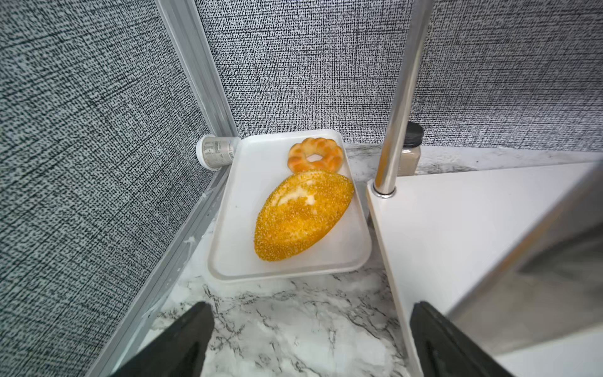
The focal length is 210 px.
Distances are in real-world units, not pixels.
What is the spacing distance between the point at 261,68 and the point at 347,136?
8.66 inches

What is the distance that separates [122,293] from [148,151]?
0.198 meters

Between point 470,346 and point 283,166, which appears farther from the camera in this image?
point 283,166

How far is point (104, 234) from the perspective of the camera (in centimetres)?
28.0

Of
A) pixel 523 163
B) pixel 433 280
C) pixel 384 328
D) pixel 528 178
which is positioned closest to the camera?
pixel 433 280

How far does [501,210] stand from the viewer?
0.225 m

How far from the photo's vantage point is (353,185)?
13.42 inches

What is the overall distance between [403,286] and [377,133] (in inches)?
13.35

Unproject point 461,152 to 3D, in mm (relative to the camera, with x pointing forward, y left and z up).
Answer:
(400, -292, 69)

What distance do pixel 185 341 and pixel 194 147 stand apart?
407mm

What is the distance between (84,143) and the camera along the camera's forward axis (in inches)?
10.05

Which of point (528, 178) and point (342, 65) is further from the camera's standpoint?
point (342, 65)

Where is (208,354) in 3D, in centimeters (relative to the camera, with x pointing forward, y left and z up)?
(21.5, 10.2, -15.5)

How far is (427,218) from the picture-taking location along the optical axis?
227 mm

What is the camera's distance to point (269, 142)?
45.2cm

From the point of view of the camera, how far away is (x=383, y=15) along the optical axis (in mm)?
342

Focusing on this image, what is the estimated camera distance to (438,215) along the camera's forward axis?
227 mm
